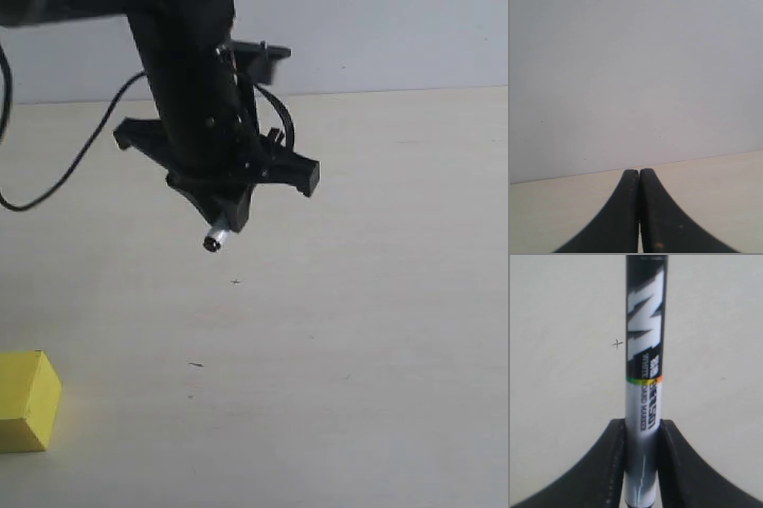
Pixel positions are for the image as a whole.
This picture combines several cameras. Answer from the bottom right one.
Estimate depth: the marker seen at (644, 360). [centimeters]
9.3 cm
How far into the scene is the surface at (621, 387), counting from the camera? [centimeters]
24.4 cm
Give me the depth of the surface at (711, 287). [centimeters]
22.1 cm
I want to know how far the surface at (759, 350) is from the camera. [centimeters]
23.7 cm
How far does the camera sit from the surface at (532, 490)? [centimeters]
27.1 cm
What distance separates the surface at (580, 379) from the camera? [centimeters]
24.1 cm
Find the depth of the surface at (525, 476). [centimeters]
26.7 cm
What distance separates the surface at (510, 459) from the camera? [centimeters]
26.1 cm
